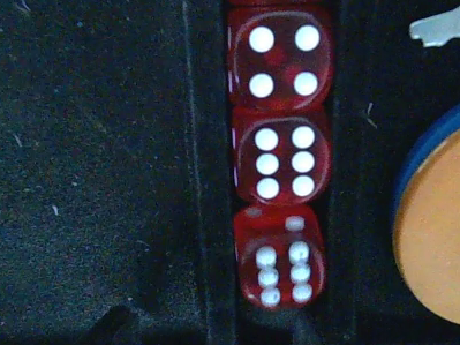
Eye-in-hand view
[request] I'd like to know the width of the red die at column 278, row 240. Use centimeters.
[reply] 1.6
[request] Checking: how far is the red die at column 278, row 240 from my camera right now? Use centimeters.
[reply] 8.0
